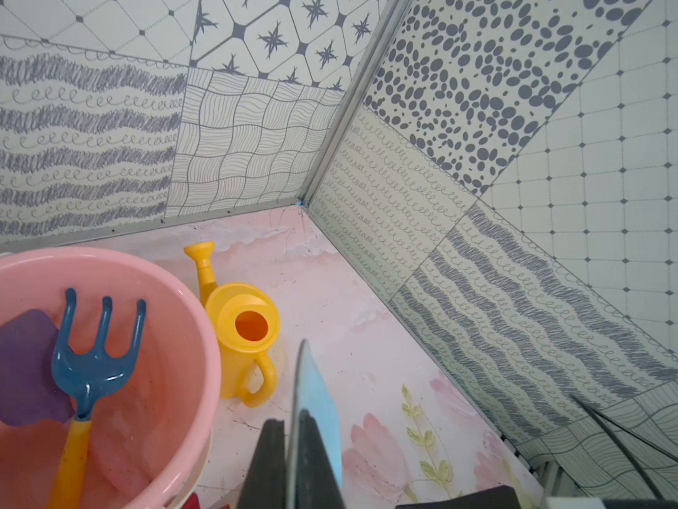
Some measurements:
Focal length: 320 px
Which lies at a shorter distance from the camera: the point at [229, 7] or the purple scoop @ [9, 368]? Looks like the purple scoop @ [9, 368].
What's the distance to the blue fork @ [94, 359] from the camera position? Depth: 0.271 metres.
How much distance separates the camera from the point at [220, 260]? Roughly 0.572 metres from the viewpoint.
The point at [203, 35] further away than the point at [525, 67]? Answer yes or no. no
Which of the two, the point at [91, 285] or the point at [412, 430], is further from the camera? The point at [412, 430] is farther.
